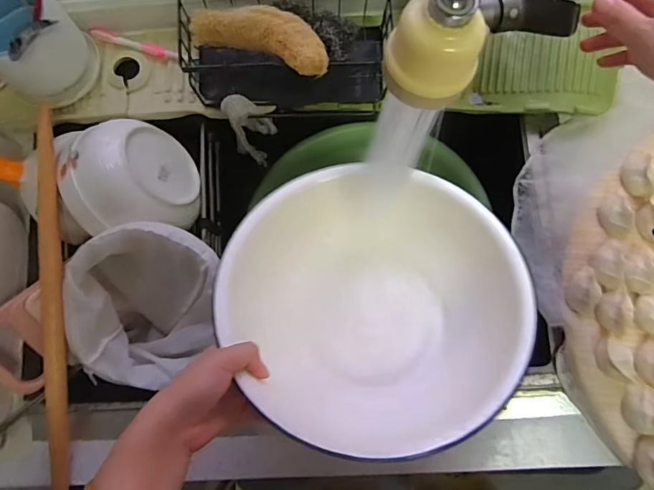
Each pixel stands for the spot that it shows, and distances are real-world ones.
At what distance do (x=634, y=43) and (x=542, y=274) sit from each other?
26.5 centimetres

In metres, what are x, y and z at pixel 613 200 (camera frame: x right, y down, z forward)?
(0.324, -0.051, 0.507)

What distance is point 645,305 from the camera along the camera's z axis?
0.479m

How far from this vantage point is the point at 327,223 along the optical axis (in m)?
0.485

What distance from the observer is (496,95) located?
1.789 ft

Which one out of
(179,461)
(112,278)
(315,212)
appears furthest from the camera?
(112,278)

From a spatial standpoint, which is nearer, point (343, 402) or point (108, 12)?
point (343, 402)

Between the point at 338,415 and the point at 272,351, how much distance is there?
98 mm

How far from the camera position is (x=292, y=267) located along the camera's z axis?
484mm

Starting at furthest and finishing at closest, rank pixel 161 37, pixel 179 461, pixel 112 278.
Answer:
pixel 161 37 > pixel 112 278 > pixel 179 461

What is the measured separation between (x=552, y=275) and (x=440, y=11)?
388mm

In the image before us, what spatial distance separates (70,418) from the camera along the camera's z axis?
52.7cm

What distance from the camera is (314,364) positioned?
488 mm

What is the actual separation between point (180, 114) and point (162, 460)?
41.2 centimetres

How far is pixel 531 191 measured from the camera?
537 mm

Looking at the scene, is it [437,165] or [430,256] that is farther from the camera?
[437,165]

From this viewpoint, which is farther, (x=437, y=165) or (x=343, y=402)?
(x=437, y=165)

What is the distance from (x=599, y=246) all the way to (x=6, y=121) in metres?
0.752

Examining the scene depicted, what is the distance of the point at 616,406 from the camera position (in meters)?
0.481

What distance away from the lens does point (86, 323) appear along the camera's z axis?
1.653 ft

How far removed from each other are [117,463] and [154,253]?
0.779 ft

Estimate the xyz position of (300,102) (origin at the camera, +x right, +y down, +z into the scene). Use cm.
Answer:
(-3.4, -18.5, 58.1)

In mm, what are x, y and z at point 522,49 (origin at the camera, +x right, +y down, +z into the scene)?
(234, -234, 537)
